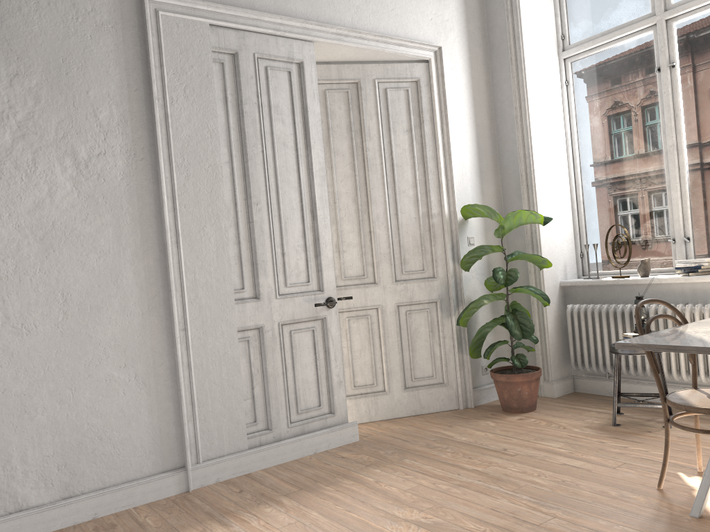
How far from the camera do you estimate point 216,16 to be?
12.7 ft

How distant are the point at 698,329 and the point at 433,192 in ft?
7.96

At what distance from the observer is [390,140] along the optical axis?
4.87m

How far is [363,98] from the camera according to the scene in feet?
15.8

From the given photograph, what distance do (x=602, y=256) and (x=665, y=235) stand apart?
1.85 feet

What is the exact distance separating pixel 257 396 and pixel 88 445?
1.04 metres

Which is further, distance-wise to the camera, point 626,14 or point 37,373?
point 626,14

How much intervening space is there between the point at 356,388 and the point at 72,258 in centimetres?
234

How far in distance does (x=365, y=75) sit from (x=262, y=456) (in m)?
2.93

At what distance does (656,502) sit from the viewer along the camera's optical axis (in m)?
2.86

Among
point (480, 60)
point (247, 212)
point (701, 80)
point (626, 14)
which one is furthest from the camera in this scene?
point (480, 60)

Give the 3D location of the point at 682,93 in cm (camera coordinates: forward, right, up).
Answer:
(454, 242, 131)

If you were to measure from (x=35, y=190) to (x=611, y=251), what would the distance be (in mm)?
4252

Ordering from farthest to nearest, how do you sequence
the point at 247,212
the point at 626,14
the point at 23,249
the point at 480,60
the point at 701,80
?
the point at 480,60
the point at 626,14
the point at 701,80
the point at 247,212
the point at 23,249

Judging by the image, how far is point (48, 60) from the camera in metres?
3.29

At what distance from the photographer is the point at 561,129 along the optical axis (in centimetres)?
529

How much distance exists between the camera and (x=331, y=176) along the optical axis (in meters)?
4.77

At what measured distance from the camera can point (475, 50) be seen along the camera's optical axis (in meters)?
5.24

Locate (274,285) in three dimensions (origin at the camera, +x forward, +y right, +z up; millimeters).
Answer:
(4039, -526, -95)

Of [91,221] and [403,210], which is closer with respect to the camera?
[91,221]

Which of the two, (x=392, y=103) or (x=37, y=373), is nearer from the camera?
(x=37, y=373)

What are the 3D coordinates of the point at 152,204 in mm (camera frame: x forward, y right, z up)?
(3576, -1179, 388)

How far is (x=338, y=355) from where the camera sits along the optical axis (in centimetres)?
431
